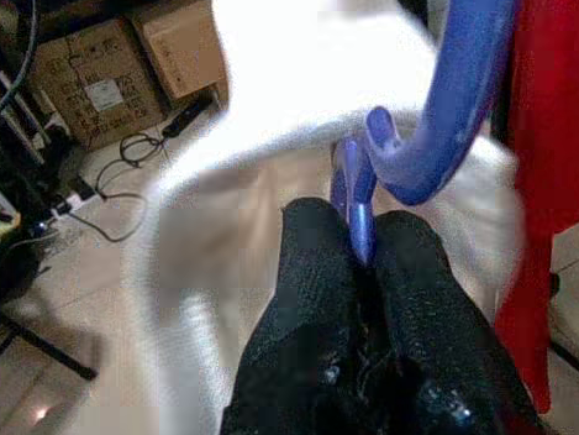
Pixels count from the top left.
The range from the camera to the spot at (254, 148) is nine centimetres.
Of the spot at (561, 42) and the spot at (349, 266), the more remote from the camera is the spot at (561, 42).
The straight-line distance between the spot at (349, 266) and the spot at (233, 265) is five centimetres.
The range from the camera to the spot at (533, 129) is thirty-six centimetres.
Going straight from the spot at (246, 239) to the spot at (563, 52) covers thirty centimetres.
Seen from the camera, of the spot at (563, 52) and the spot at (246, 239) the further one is the spot at (563, 52).
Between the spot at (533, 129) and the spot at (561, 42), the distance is seven centimetres.
